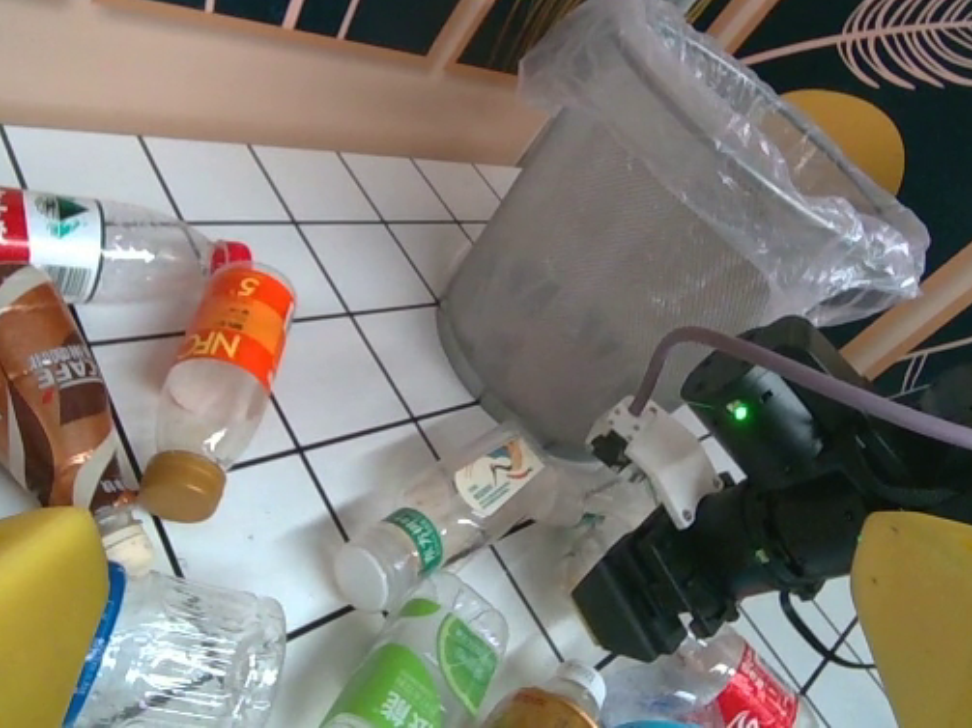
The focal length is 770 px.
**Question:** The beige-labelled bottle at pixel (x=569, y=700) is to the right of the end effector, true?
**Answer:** yep

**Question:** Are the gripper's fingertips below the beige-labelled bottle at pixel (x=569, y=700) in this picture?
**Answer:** nope

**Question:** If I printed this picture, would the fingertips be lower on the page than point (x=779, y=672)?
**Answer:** nope

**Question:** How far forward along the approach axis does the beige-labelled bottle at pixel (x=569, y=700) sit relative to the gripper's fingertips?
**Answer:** 18 cm

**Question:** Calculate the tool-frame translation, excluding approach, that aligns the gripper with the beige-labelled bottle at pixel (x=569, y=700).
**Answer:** right by 5 cm; down by 30 cm

